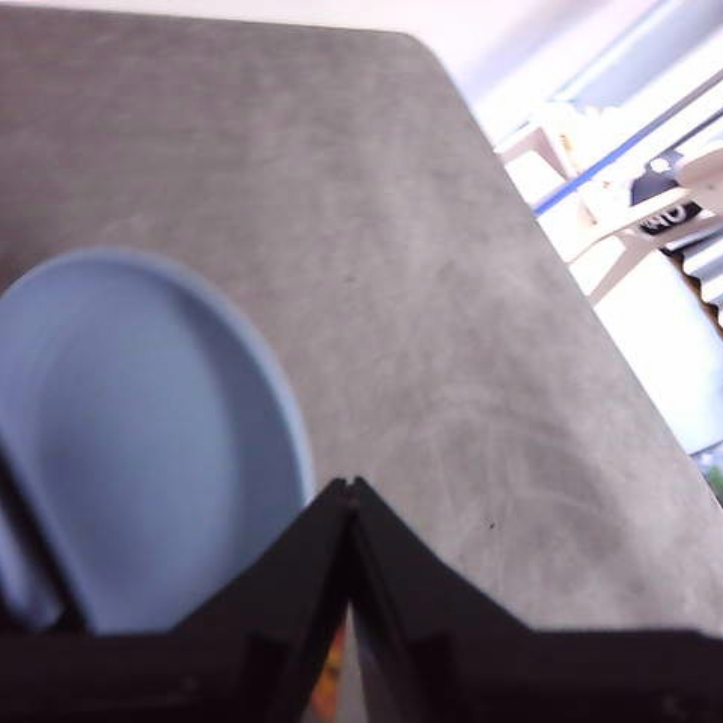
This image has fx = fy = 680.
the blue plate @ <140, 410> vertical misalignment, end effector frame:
2.7 in down.
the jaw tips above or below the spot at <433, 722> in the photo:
Above.
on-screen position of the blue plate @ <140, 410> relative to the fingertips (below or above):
Above.
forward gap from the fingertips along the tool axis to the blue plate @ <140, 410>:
8.0 in.
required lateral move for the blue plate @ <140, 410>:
Left.
